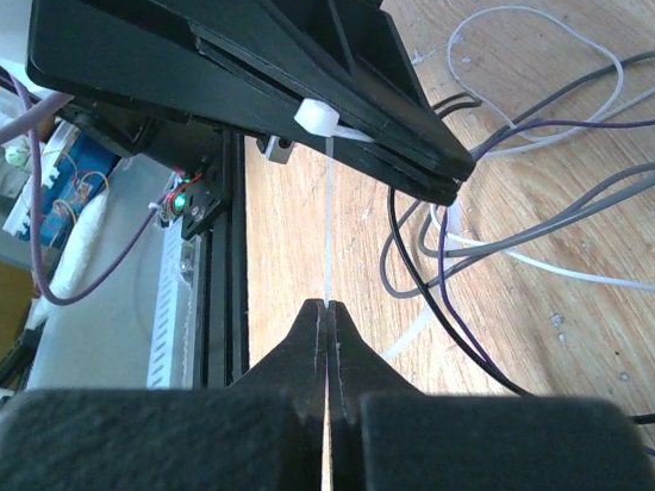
How far do you reckon the point at <182, 144> is from the point at <420, 325>, in cm? Digits only.
34.2

what's the real distance the point at <603, 230> to the point at <436, 217>
In cm, please. Digits only.
8.2

i need the depth for the point at <436, 217>
In cm, please. Digits only.
23.9

Need depth of the point at <420, 325> from the camera. In cm, please. Digits only.
21.6

Say the depth of the point at <103, 200>. In cm, please. Digits only.
76.6

So which is further, the point at <603, 230> or the point at <182, 144>?
point at <182, 144>

